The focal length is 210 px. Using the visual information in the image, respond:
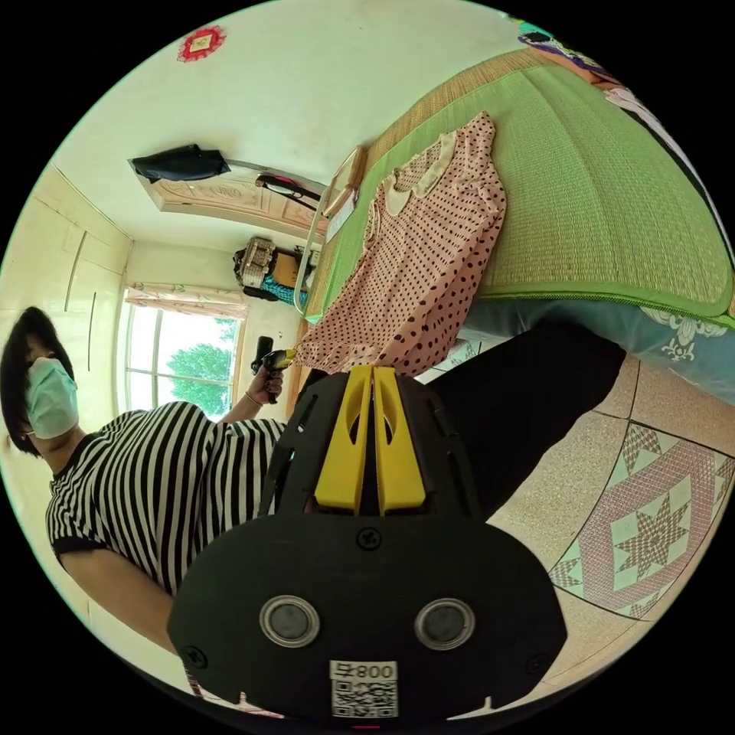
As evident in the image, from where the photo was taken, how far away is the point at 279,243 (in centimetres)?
230.0

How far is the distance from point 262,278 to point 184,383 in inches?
87.50

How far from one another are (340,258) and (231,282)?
2.75 meters

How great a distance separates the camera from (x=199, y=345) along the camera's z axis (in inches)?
107.94

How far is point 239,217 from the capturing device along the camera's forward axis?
1.70 m

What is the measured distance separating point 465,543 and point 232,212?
2.84 m

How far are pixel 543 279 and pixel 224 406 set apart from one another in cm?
406.6

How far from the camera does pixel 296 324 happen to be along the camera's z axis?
331.4cm

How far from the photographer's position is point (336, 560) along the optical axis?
0.130 ft

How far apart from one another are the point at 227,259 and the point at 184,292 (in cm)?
81.0

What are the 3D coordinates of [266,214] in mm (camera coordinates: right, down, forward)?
(-1111, -1690, 1762)

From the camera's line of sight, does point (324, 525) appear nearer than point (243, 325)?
Yes

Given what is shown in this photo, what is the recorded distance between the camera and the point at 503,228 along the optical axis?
0.26 meters

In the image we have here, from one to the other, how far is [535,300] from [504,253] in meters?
0.10

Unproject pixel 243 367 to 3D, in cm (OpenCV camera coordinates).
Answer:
(-203.5, -10.3, 309.4)

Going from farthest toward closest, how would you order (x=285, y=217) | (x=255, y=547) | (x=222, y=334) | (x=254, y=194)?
(x=222, y=334)
(x=285, y=217)
(x=254, y=194)
(x=255, y=547)

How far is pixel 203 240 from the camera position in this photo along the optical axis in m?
2.11

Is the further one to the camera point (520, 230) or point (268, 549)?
point (520, 230)

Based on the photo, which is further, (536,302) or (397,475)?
(536,302)

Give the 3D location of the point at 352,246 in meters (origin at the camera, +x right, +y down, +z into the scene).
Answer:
(-0.072, -0.517, 0.790)

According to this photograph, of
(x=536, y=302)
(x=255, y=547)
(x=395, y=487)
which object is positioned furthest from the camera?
(x=536, y=302)

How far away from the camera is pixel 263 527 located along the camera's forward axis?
45 millimetres

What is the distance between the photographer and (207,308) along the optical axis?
2.55 metres
